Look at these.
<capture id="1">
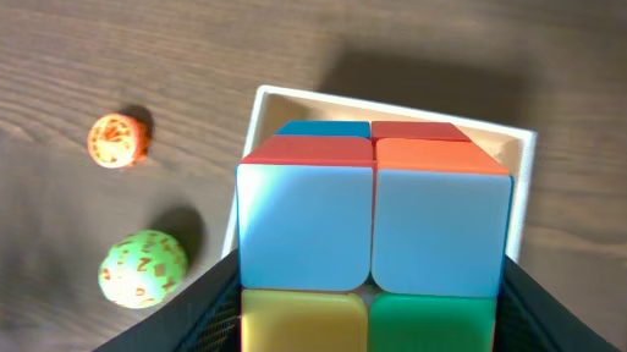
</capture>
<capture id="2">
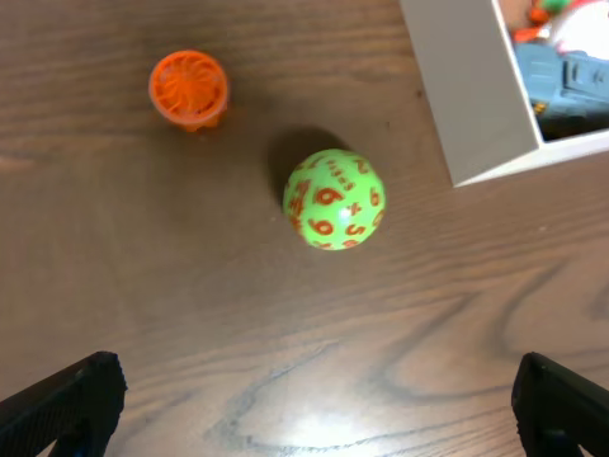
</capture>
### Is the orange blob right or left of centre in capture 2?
left

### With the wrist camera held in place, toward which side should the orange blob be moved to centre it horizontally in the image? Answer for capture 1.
right

